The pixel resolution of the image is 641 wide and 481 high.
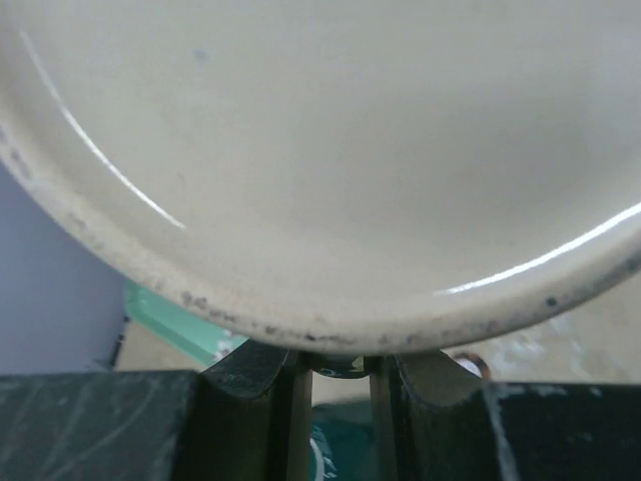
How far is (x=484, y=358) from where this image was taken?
343mm

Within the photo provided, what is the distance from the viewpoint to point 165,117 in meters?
0.10

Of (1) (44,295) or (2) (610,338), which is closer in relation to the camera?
(2) (610,338)

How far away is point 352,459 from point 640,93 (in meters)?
0.29

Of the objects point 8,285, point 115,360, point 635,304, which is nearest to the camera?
point 635,304

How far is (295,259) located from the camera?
0.09 metres

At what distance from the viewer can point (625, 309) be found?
0.958 feet

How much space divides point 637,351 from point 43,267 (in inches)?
27.84

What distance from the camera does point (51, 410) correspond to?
35 mm

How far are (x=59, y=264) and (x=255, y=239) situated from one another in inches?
26.36

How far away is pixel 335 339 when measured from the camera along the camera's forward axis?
0.254 feet

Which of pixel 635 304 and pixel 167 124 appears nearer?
pixel 167 124

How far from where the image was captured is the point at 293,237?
90 mm

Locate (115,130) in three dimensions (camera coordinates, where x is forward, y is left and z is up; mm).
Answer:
(99, 45, 24)

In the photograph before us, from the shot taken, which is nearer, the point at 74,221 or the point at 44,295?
the point at 74,221

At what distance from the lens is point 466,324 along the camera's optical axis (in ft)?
0.25

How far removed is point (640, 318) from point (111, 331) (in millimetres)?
718

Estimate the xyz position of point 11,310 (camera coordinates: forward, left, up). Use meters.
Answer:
(0.615, 0.422, -0.096)

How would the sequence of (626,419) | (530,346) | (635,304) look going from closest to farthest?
1. (626,419)
2. (635,304)
3. (530,346)

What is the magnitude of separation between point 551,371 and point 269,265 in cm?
30.2

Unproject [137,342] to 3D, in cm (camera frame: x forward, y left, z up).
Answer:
(64.5, 26.5, -14.8)

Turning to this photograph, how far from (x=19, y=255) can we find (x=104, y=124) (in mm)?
630

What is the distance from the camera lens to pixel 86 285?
0.69 metres
